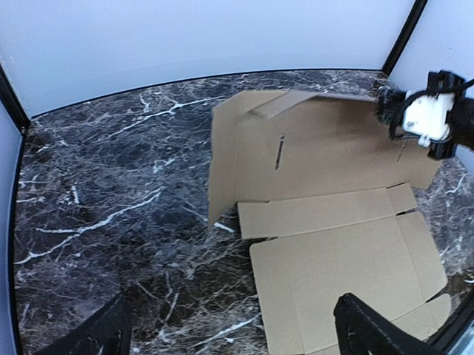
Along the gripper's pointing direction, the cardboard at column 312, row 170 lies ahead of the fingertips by 28 centimetres.
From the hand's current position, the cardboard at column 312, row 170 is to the right.
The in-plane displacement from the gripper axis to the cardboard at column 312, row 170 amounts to 12 centimetres right and 5 centimetres down.
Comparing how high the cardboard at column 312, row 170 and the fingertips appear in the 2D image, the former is higher.
